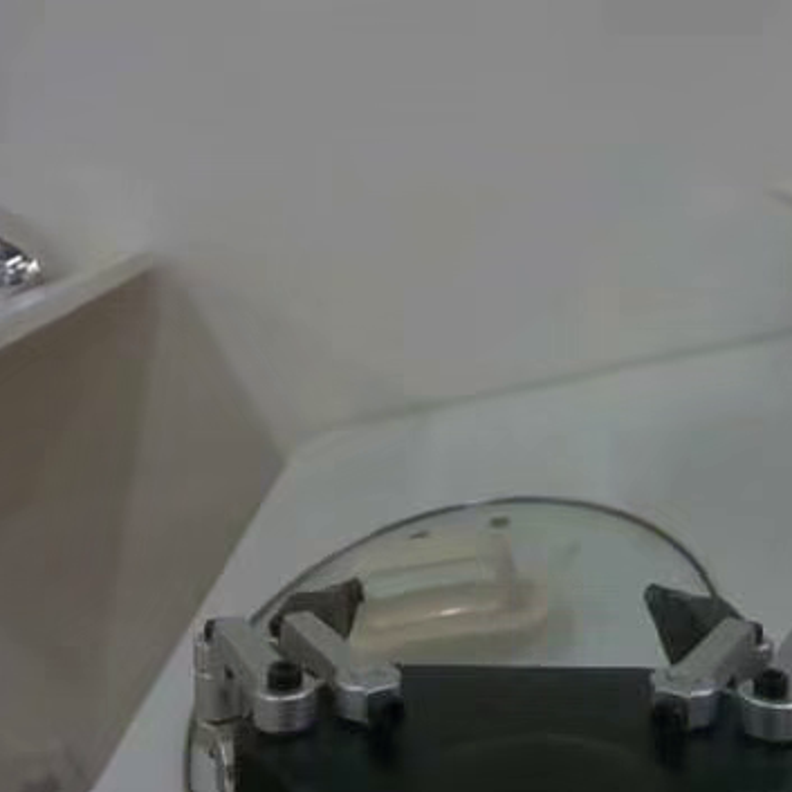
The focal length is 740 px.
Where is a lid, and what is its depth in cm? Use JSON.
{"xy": [508, 579], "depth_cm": 37.0}
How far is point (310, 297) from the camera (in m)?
0.66
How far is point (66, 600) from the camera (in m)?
0.82
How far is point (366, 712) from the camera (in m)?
0.14
